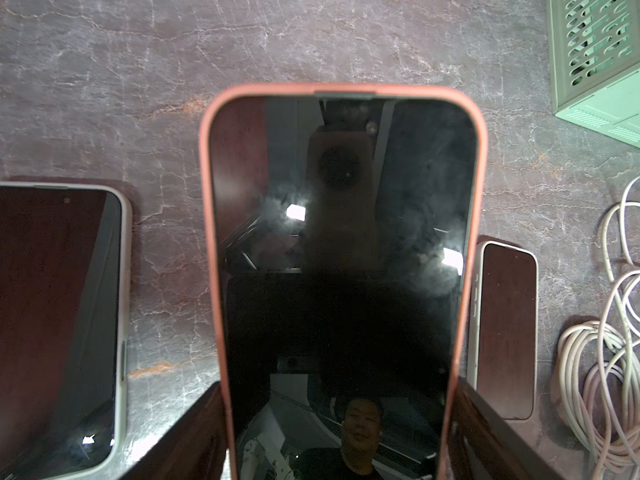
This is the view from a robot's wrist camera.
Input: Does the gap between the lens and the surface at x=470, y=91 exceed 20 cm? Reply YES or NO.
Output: YES
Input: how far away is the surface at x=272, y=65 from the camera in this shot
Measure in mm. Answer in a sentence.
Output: The surface at x=272, y=65 is at a depth of 225 mm.
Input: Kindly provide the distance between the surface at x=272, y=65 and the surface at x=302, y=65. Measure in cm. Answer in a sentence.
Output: From the surface at x=272, y=65 to the surface at x=302, y=65 it is 2.6 cm.
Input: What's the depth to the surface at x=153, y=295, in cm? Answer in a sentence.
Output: Measured from the camera, the surface at x=153, y=295 is 18.2 cm away.
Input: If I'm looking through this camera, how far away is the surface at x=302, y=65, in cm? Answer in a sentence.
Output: Measured from the camera, the surface at x=302, y=65 is 23.2 cm away.
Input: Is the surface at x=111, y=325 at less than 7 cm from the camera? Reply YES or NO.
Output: NO
